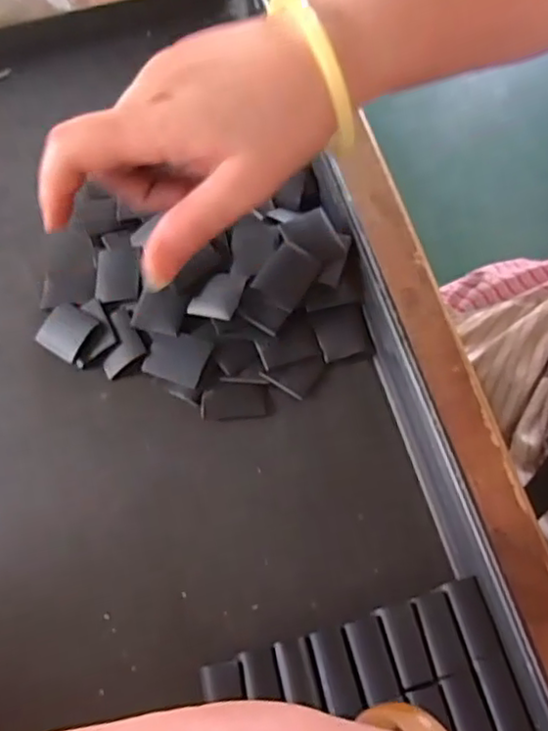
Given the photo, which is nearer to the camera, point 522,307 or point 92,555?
point 92,555

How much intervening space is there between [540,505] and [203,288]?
0.761 ft

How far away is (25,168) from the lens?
408mm

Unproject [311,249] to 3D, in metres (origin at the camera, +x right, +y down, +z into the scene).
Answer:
(0.021, -0.061, 0.340)

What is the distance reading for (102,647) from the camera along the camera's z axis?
27.8cm

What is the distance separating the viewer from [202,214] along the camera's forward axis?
0.268m

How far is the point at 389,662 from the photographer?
252 mm

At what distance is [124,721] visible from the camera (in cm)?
14.2

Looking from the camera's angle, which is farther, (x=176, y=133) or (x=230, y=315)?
(x=230, y=315)

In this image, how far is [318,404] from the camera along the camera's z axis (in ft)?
1.046

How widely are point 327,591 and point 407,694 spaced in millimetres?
54

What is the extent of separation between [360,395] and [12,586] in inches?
7.28

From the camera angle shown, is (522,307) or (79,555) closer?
(79,555)

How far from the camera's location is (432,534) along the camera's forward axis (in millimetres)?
284

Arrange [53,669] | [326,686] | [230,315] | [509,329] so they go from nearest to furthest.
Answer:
[326,686], [53,669], [230,315], [509,329]

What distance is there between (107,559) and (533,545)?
20.2 centimetres

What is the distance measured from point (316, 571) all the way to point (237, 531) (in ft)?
0.134

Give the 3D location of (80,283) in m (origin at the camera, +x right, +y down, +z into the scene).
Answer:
(-0.106, -0.045, 0.363)

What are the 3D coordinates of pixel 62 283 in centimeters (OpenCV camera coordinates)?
(-11.7, -4.5, 36.5)

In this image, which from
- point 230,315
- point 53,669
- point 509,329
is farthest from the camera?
point 509,329

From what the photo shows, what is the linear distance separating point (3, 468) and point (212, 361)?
11.5 centimetres

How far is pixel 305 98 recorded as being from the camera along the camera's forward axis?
256mm

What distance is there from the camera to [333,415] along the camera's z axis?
12.43 inches
